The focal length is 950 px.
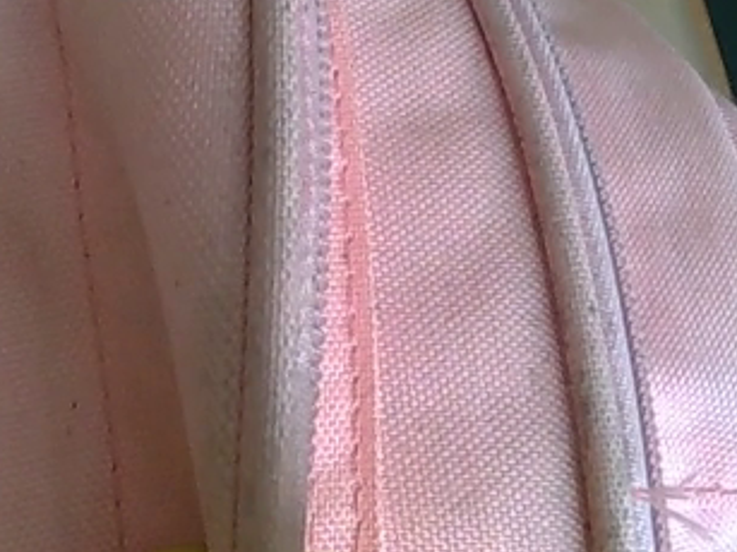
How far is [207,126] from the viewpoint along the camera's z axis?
0.09 m

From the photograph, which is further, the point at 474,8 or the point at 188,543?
the point at 474,8

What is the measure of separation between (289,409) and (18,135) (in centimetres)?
5.0

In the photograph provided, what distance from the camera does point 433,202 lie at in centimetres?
12.7

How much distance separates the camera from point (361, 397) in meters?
0.12

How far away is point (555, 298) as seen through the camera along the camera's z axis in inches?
5.09

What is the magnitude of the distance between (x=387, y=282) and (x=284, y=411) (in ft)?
0.13

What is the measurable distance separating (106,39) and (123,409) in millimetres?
41

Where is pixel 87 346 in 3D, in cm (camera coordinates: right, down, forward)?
(-3.2, 0.8, 10.6)

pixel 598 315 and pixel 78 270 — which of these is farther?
pixel 598 315

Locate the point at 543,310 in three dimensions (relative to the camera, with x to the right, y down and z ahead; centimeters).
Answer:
(2.2, 0.4, 12.8)

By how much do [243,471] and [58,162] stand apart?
0.149 ft

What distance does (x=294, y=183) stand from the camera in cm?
8.9

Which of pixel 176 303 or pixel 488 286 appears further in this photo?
pixel 488 286

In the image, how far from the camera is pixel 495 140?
0.13 metres

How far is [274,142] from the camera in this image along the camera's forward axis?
0.295 ft

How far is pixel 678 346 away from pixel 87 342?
0.271 feet

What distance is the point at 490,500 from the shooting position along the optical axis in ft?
0.40

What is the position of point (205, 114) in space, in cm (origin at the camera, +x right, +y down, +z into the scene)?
(-1.6, -1.6, 9.2)

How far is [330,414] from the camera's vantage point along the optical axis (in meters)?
0.11
